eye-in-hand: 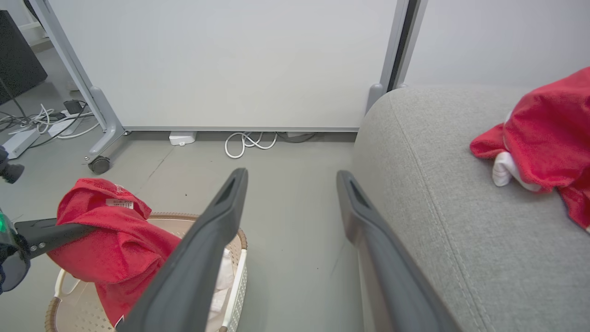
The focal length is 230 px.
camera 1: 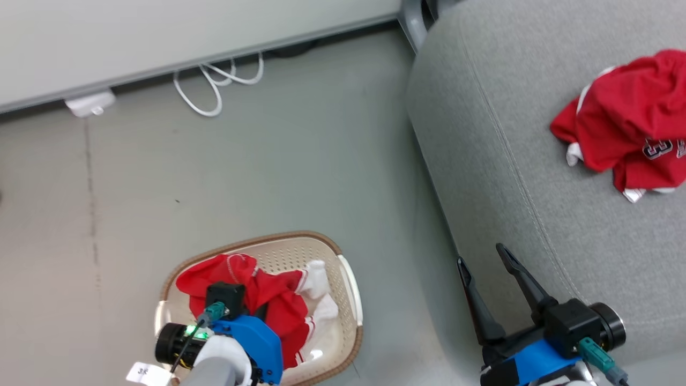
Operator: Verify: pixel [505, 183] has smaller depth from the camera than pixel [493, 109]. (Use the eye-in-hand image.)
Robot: Yes
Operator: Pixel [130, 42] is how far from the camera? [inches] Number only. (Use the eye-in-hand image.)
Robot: 25.6
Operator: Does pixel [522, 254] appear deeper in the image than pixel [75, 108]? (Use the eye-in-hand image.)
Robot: No
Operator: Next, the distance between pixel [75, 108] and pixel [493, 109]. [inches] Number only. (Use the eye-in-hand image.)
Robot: 62.3
